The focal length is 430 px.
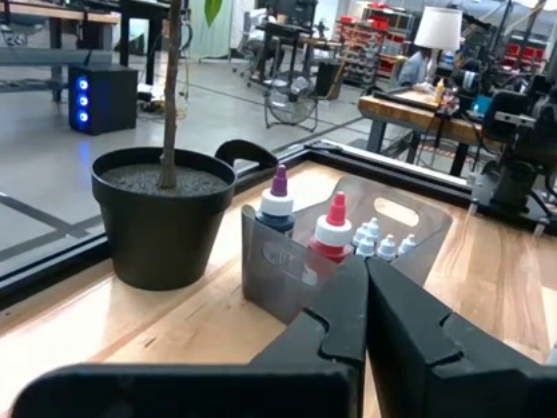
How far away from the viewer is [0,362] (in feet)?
0.96

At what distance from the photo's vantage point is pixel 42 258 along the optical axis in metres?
0.39

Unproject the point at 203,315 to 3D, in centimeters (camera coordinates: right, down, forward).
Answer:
(-5.7, 8.4, 34.9)

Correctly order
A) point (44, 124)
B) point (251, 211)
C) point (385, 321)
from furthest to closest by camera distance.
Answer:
point (44, 124)
point (251, 211)
point (385, 321)

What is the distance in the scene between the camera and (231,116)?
3.45 m

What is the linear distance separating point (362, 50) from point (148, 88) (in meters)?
2.12

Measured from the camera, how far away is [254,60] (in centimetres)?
438.0

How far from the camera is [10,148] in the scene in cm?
262.3

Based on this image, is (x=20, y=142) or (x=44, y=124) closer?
(x=20, y=142)

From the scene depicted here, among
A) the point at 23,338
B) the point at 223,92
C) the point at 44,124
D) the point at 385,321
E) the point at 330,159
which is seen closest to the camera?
the point at 385,321

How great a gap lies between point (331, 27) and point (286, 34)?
0.76m

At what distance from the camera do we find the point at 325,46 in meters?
4.09

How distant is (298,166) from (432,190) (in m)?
0.23

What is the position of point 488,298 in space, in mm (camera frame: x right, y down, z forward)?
(214, 92, 420)

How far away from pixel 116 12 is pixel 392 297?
3.16 meters

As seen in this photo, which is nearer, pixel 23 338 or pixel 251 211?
pixel 23 338

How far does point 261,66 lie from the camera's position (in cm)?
420.6

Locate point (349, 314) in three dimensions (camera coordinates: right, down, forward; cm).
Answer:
(1.2, 1.8, 7.3)

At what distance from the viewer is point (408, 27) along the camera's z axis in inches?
161.87

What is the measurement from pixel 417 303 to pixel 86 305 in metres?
0.33

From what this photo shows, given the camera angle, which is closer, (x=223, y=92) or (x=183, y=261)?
(x=183, y=261)

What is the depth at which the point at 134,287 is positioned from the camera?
38.4 cm

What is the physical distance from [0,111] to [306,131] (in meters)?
2.13
